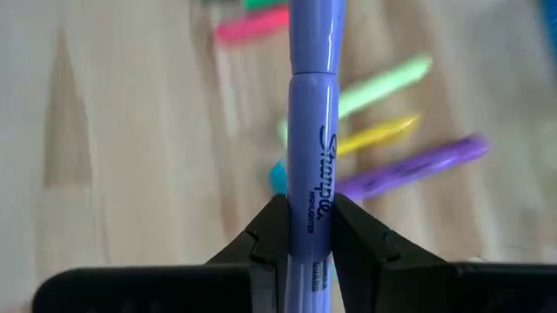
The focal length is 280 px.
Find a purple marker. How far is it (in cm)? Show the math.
Pixel: (312, 130)
Endpoints: (288, 156), (335, 156)
Size in the image = 335 - 288 = 47 px
Actual size ≈ 1.5 cm
Distance from the camera = focal length * actual size / size in the image = 280 * 1.5 / 47 = 8.9 cm
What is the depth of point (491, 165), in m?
0.213
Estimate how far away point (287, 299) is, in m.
0.102
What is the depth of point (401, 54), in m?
0.217
